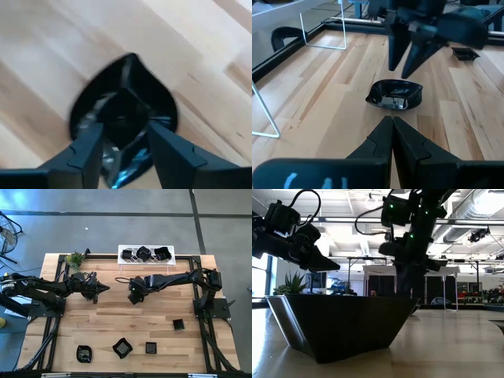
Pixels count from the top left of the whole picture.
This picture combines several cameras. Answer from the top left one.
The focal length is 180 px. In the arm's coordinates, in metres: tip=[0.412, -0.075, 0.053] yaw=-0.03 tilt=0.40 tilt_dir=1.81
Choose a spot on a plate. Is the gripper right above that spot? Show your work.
Plate: pixel (121, 110)
Where the gripper would land: (128, 125)
Error right in the image ≈ -0.004 m
Error up in the image ≈ 0.011 m
Image right, in the arm's axes = (cos(yaw), sin(yaw)) = (cos(-0.03), sin(-0.03)) = (1.000, -0.030)
Image up, in the arm's axes = (-sin(yaw), cos(yaw)) = (0.030, 1.000)
Move = error right × image right + error up × image up = -0.004 × (1.000, -0.030) + 0.011 × (0.030, 1.000) = (-0.004, 0.011) m
New position = tip + move = (0.412, -0.075) + (-0.004, 0.011) = (0.408, -0.064) m
Length of the move = √((-0.004)² + 0.011²) = 0.012 m
Lined up (within 0.02 m)? 0.012 < 0.02, so yes
